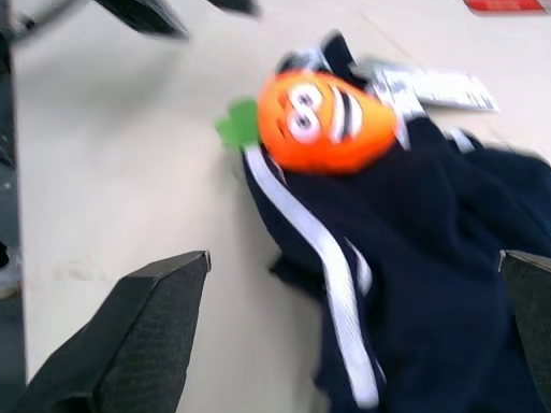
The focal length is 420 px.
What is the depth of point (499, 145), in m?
0.37
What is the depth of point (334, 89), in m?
0.27
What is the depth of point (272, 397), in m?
0.23
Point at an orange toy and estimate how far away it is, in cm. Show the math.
Position in the image: (320, 126)
Opposite edges: (258, 118), (395, 127)
Size in the image = √((395 - 258)² + (127 - 118)²) = 137 px
Physical size ≈ 9.0 cm
Depth = focal length · physical size / size in the image = 420 · 9.0 / 137 = 27.6 cm
